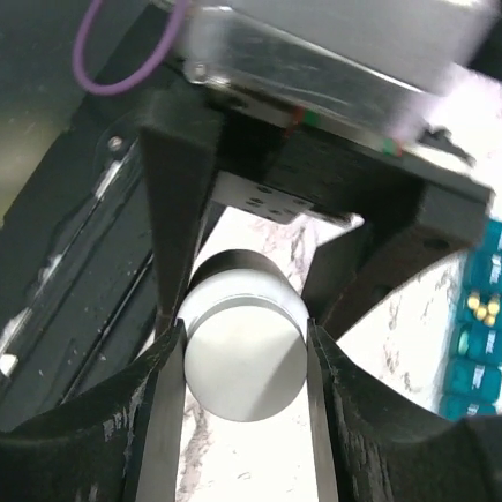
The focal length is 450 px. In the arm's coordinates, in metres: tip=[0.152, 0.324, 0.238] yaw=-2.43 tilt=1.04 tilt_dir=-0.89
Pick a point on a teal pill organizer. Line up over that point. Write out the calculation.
Teal pill organizer: at (480, 374)
Going straight down, the gripper lands at: (247, 339)
Error right in the picture ≈ 0.182 m
Error up in the picture ≈ -0.022 m
Picture right, in the arm's axes = (cos(yaw), sin(yaw)) = (cos(-2.43), sin(-2.43)) = (-0.757, -0.653)
Picture up, in the arm's axes = (-sin(yaw), cos(yaw)) = (0.653, -0.757)
Move = error right * picture right + error up * picture up = 0.182 * (-0.757, -0.653) + (-0.022) * (0.653, -0.757) = (-0.152, -0.102) m
New position = tip + move = (0.152, 0.324) + (-0.152, -0.102) = (0.000, 0.222) m
Length of the move = sqrt((-0.152)^2 + (-0.102)^2) = 0.183 m
Lined up before the move (within 0.02 m)? 0.183 >= 0.02, so no
